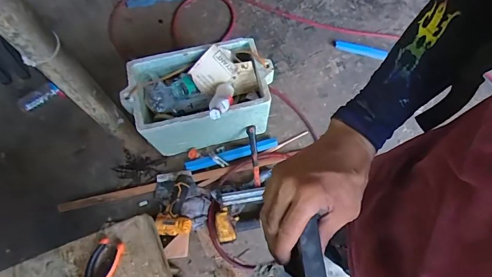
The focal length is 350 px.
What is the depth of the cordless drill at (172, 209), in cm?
116.5
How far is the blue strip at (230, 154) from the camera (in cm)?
126.5
